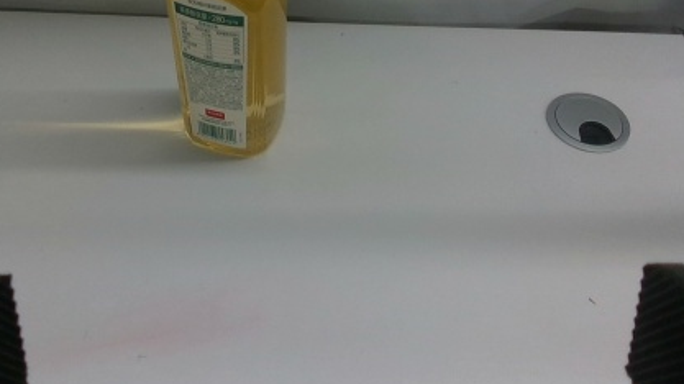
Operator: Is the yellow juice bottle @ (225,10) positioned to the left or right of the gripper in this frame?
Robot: Left
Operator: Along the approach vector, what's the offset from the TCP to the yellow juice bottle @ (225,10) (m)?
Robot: Around 0.285m
